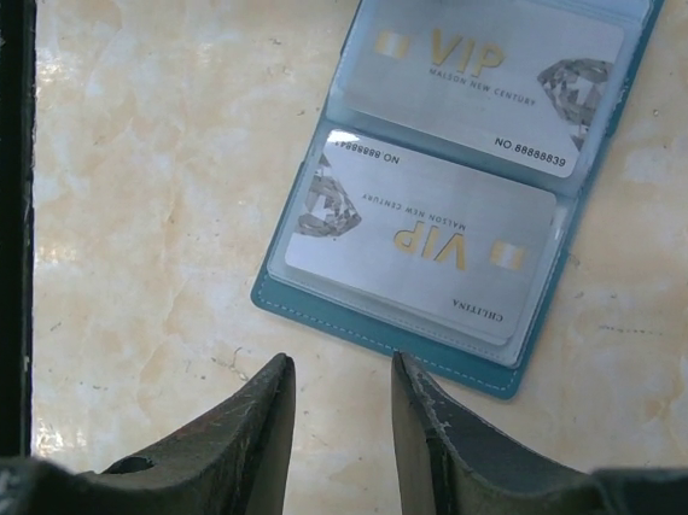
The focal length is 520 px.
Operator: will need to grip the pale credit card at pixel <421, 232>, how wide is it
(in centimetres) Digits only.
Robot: 5.3
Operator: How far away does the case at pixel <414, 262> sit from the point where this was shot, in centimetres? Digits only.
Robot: 18.5
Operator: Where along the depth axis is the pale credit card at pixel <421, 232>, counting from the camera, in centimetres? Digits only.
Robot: 18.5
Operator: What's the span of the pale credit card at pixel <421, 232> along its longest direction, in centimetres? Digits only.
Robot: 8.7
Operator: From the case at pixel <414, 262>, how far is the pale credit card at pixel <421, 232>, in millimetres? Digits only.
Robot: 11
